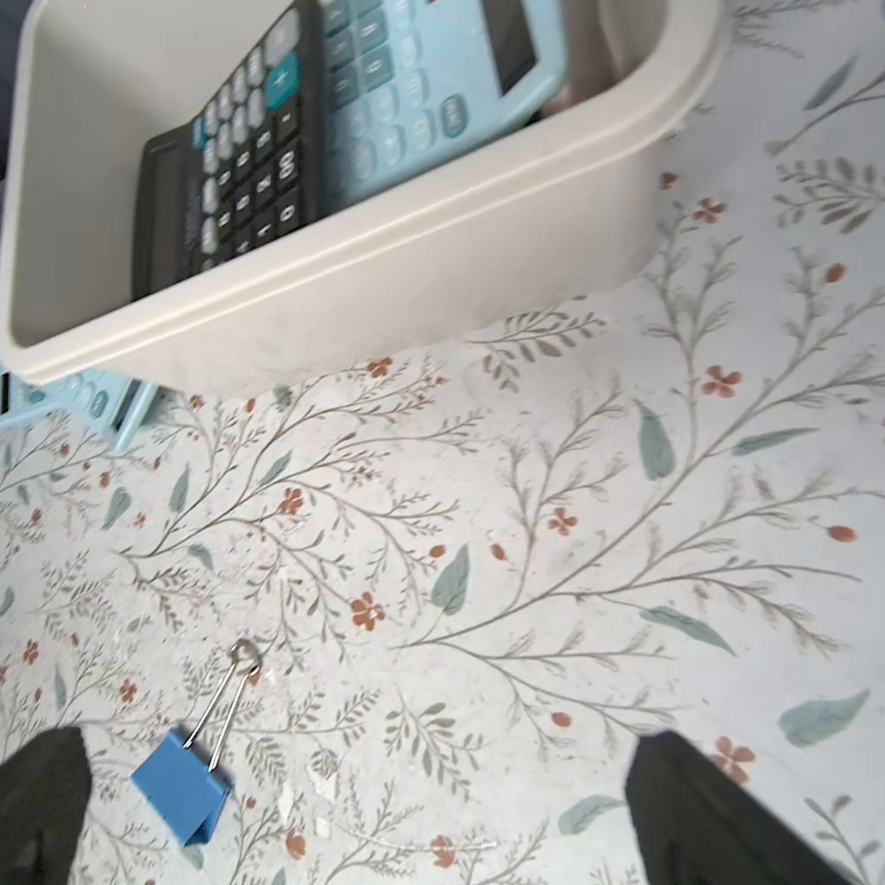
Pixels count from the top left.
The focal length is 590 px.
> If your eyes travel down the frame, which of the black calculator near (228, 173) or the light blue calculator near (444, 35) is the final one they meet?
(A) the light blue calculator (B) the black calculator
B
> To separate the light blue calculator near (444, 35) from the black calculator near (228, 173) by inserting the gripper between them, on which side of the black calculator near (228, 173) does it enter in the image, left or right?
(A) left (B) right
B
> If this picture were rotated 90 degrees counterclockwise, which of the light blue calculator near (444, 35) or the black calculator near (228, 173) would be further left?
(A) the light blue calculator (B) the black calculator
A
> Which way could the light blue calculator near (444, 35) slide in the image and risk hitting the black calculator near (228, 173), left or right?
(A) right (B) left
B
